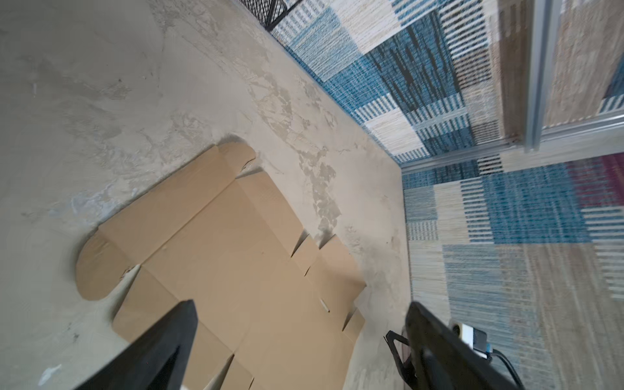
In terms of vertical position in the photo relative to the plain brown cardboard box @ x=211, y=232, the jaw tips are further down.
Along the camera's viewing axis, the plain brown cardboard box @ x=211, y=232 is 11 inches out.
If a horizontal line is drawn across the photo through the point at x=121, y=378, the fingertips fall above it.
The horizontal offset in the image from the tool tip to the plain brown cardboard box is 4 inches to the left.
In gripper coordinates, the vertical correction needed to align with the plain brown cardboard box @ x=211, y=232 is 3 inches down.
